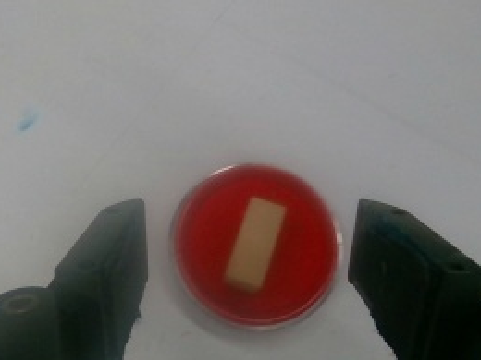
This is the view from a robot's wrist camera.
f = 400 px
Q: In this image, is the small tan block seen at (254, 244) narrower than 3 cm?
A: yes
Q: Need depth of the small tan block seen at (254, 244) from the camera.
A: 6.3 in
